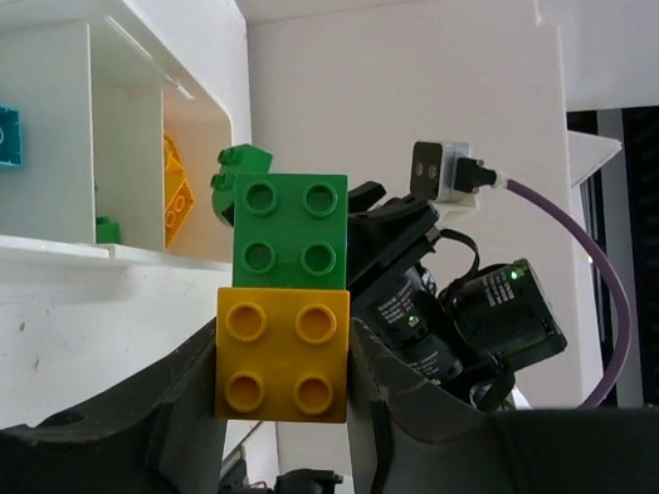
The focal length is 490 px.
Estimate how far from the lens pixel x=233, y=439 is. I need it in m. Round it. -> 0.65
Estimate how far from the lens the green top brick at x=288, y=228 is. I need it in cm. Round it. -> 14
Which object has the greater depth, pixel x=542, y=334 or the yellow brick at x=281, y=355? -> pixel x=542, y=334
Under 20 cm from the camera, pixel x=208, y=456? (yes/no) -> Yes.
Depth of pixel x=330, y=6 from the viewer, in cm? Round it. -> 90
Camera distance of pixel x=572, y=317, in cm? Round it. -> 83
